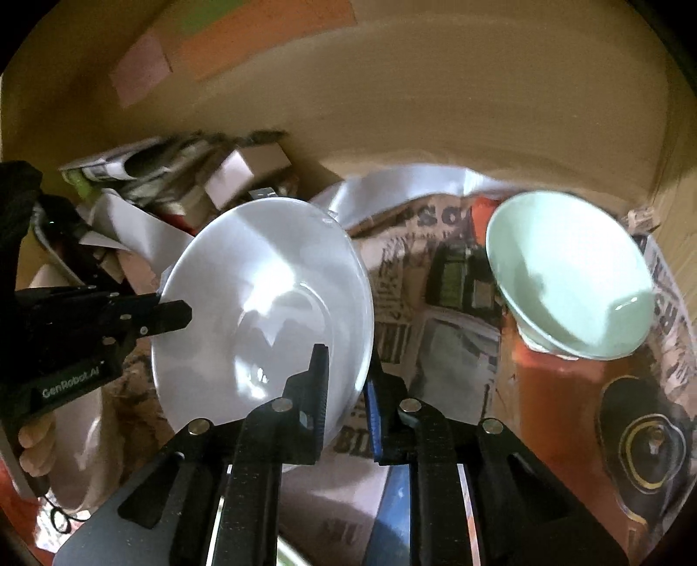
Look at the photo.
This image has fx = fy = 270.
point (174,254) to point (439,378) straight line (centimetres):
30
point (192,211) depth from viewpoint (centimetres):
26
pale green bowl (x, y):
(566,274)
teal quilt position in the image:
no teal quilt in this image
